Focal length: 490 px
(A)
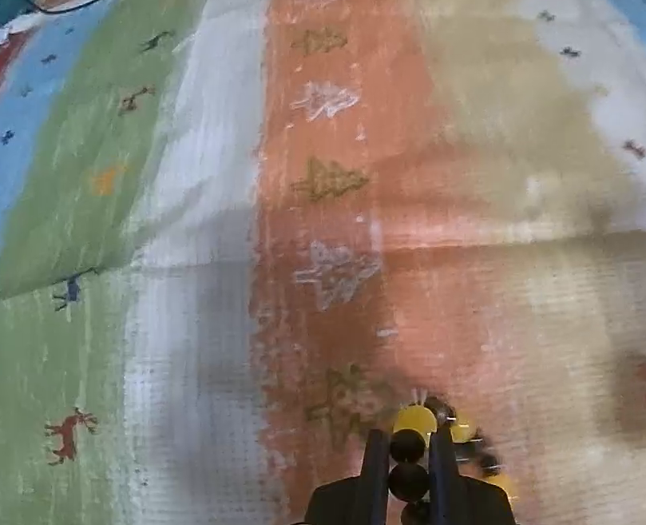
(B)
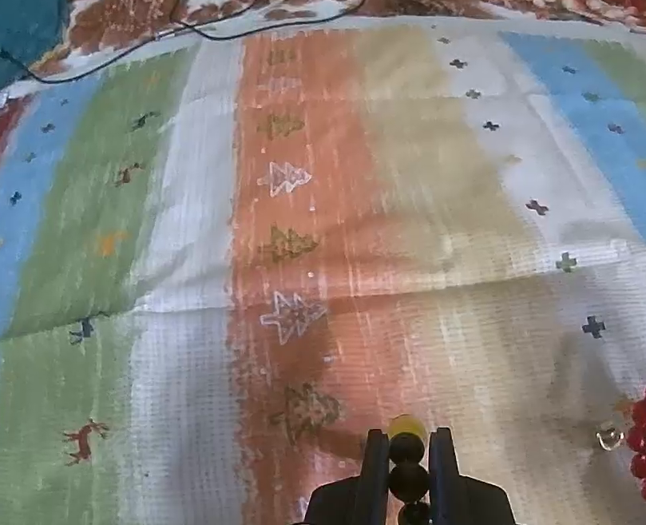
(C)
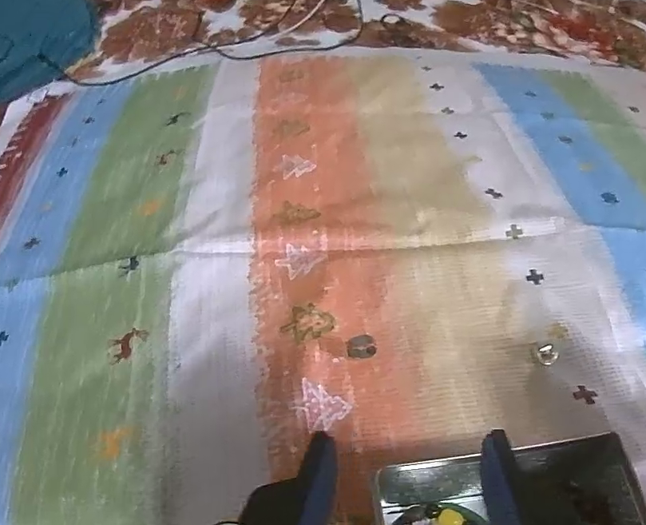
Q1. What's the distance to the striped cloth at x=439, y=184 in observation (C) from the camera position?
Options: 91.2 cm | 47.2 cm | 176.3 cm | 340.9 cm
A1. 47.2 cm

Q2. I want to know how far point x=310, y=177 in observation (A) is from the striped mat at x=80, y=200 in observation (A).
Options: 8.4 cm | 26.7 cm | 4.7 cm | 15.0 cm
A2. 15.0 cm

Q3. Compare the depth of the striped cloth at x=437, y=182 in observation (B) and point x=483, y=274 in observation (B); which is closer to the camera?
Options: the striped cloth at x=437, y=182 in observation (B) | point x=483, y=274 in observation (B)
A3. point x=483, y=274 in observation (B)

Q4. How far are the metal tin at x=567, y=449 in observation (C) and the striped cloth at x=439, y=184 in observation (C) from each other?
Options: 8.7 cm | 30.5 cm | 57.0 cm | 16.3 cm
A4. 30.5 cm

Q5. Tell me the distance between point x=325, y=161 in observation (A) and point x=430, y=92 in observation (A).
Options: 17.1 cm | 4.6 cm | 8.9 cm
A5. 8.9 cm

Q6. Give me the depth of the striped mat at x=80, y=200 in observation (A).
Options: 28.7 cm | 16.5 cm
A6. 28.7 cm

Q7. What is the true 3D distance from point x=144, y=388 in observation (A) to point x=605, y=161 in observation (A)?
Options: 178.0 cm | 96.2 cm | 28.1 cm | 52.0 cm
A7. 28.1 cm

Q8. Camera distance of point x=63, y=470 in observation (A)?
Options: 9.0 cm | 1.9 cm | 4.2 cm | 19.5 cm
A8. 19.5 cm

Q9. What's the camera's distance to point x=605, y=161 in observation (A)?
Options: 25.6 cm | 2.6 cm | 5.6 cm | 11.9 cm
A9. 25.6 cm

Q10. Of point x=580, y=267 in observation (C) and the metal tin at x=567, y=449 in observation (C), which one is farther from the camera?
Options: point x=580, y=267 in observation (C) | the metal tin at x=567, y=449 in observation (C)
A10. point x=580, y=267 in observation (C)

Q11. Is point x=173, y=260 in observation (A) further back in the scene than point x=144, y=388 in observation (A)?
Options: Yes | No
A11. Yes

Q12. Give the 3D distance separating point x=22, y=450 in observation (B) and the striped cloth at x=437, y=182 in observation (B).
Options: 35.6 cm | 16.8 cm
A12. 35.6 cm

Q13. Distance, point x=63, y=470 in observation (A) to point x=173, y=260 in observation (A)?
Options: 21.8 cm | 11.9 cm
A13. 11.9 cm

